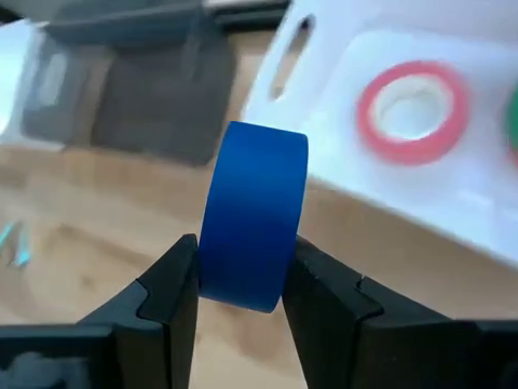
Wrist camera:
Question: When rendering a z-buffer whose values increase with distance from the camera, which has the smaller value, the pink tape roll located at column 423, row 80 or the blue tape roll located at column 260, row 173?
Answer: the blue tape roll

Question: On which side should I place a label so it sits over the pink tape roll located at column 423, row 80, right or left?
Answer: right

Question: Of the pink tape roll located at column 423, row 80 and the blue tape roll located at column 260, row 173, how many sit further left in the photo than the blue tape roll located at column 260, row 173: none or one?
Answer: none

